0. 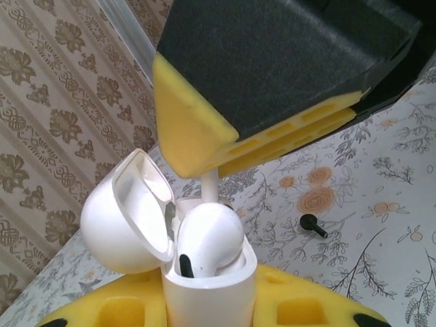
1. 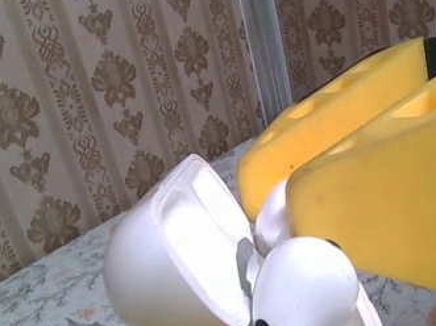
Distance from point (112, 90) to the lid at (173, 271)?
64.4 cm
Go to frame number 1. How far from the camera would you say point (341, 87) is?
13.5 cm
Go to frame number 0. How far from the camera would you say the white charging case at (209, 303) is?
6.4 cm
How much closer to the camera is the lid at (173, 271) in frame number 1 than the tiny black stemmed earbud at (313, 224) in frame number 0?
24.0 cm
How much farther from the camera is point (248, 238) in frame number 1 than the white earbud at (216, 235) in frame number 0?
2.7 cm
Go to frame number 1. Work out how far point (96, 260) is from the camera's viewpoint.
57.8 cm
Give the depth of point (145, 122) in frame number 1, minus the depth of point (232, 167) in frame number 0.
59.7 cm
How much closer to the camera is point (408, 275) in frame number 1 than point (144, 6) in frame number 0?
64.8 cm
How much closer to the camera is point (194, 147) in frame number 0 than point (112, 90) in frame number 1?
59.1 cm
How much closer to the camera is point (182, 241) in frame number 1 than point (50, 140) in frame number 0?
52.1 cm
